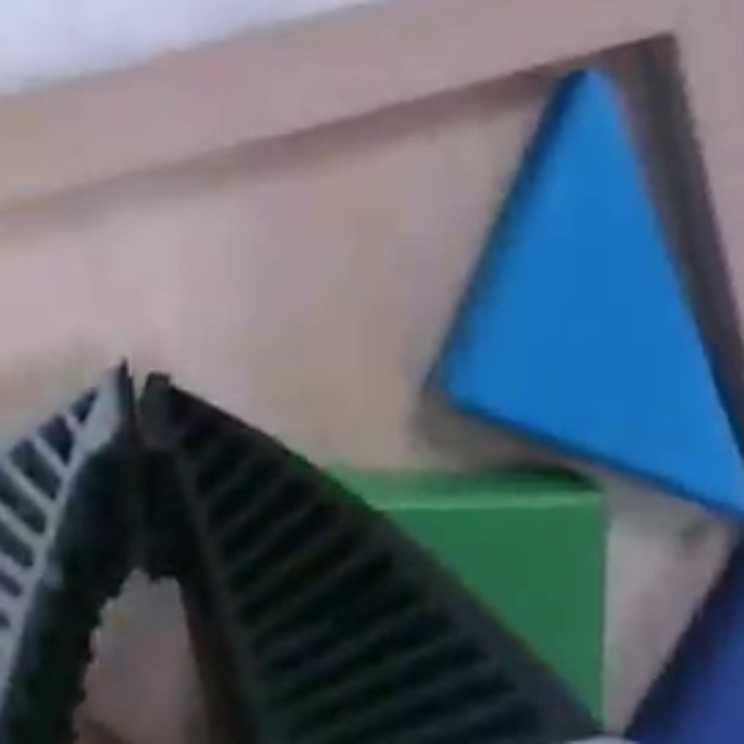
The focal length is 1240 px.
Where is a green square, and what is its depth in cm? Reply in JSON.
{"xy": [522, 533], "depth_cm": 11.9}
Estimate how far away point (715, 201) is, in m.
0.12
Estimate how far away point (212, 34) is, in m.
0.12
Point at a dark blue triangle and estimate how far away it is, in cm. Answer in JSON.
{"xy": [734, 715], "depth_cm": 12.2}
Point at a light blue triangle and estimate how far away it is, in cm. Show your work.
Pixel: (569, 350)
Opposite edges: (434, 380), (682, 291)
Apparent span = √((682 - 434)² + (380 - 291)²) = 263 px
Actual span ≈ 2.5 cm
Distance from the camera = focal length × actual span / apparent span = 1240 × 2.5 / 263 = 11.8 cm
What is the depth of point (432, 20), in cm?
11.5
